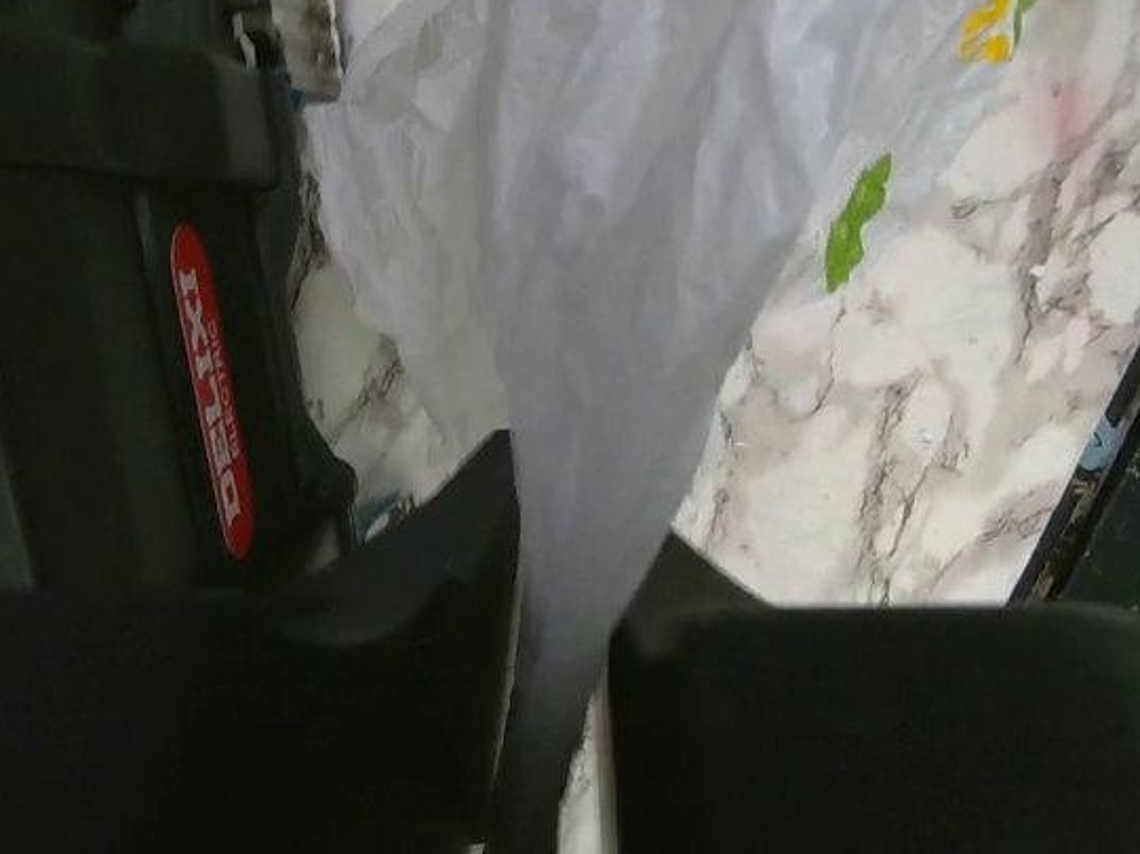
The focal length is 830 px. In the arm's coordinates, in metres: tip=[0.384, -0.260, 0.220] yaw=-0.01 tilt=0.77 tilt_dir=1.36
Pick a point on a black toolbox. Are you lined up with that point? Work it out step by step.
Black toolbox: at (93, 264)
Going straight down, the gripper lands at: (473, 346)
Gap right in the image ≈ -0.079 m
Gap up in the image ≈ 0.035 m
Image right, in the arm's axes = (cos(yaw), sin(yaw)) = (cos(-0.01), sin(-0.01)) = (1.000, -0.010)
Image up, in the arm's axes = (-sin(yaw), cos(yaw)) = (0.010, 1.000)
Move = gap right · image right + gap up · image up = -0.079 · (1.000, -0.010) + 0.035 · (0.010, 1.000) = (-0.079, 0.036) m
Goal = tip + move = (0.384, -0.260) + (-0.079, 0.036) = (0.305, -0.224) m
Length of the move = √((-0.079)² + 0.036²) = 0.087 m
Lined up (within 0.02 m)? 0.087 ≥ 0.02, so no
